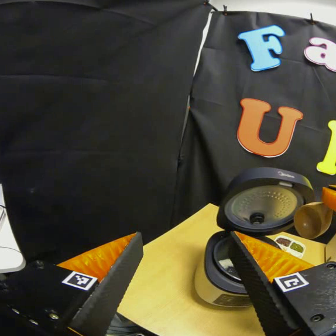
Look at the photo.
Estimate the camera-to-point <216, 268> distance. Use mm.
342 mm
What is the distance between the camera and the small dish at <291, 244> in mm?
596 mm
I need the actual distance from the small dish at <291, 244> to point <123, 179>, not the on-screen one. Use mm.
836 mm
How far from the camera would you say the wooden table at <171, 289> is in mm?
391 mm
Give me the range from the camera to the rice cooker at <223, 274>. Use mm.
320 mm
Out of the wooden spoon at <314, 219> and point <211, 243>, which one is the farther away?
point <211, 243>
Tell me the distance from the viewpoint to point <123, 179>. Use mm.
894 mm
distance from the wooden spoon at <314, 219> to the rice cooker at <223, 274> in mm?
240 mm
